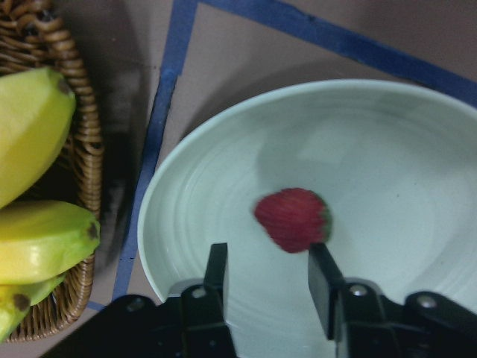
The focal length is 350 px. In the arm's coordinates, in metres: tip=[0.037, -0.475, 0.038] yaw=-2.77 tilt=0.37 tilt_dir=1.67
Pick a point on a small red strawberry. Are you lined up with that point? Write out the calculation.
Small red strawberry: at (294, 215)
Spot straight below the gripper: (272, 222)
Gap right in the image ≈ 0.010 m
Gap up in the image ≈ 0.006 m
Image right, in the arm's axes = (cos(yaw), sin(yaw)) = (cos(-2.77), sin(-2.77)) = (-0.932, -0.363)
Image up, in the arm's axes = (-sin(yaw), cos(yaw)) = (0.363, -0.932)
Move = gap right × image right + gap up × image up = 0.010 × (-0.932, -0.363) + 0.006 × (0.363, -0.932) = (-0.007, -0.009) m
Target = tip + move = (0.037, -0.475) + (-0.007, -0.009) = (0.030, -0.484) m
Length of the move = √((-0.007)² + (-0.009)²) = 0.011 m
Lined up (within 0.02 m)? 0.011 < 0.02, so yes
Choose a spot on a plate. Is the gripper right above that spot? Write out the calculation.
Plate: at (386, 149)
Spot straight below the gripper: (272, 222)
Gap right in the image ≈ 0.049 m
Gap up in the image ≈ 0.044 m
Image right, in the arm's axes = (cos(yaw), sin(yaw)) = (cos(-2.77), sin(-2.77)) = (-0.932, -0.363)
Image up, in the arm's axes = (-sin(yaw), cos(yaw)) = (0.363, -0.932)
Move = gap right × image right + gap up × image up = 0.049 × (-0.932, -0.363) + 0.044 × (0.363, -0.932) = (-0.030, -0.059) m
Target = tip + move = (0.037, -0.475) + (-0.030, -0.059) = (0.007, -0.534) m
Length of the move = √((-0.030)² + (-0.059)²) = 0.066 m
Lined up (within 0.02 m)? 0.066 ≥ 0.02, so no
